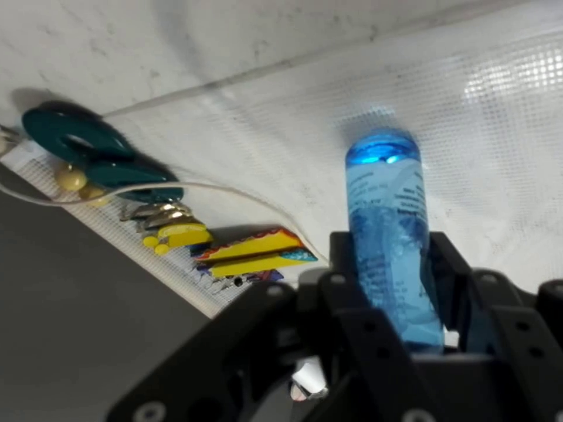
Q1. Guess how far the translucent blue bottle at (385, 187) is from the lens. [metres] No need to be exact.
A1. approximately 0.15m

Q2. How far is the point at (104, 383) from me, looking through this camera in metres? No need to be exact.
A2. approximately 0.39m

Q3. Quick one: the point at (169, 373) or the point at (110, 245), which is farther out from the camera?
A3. the point at (110, 245)

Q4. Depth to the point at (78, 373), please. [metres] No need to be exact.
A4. approximately 0.37m

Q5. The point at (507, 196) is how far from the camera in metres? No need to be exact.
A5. approximately 0.18m

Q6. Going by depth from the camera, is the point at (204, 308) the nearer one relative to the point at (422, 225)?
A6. no

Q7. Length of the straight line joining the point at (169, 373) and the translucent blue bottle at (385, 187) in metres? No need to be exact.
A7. approximately 0.09m

